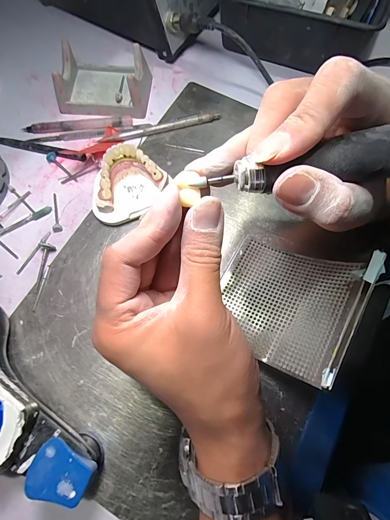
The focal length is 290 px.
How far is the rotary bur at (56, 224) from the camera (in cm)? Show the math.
Edges: (55, 193), (55, 232)
Real size across the line of sight ~ 4.0 cm
Size in the image = 232 - 193 = 39 px
Depth = focal length * real size / size in the image = 290 * 4.0 / 39 = 29.7 cm
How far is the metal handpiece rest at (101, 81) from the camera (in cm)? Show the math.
Edges: (51, 77), (152, 77)
Real size across the line of sight ~ 11.3 cm
Size in the image = 152 - 51 = 101 px
Depth = focal length * real size / size in the image = 290 * 11.3 / 101 = 32.4 cm
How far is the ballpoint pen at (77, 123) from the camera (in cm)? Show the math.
Edges: (23, 130), (132, 120)
Real size across the line of sight ~ 12.3 cm
Size in the image = sqrt((132 - 23)**2 + (130 - 120)**2) = 109 px
Depth = focal length * real size / size in the image = 290 * 12.3 / 109 = 32.7 cm
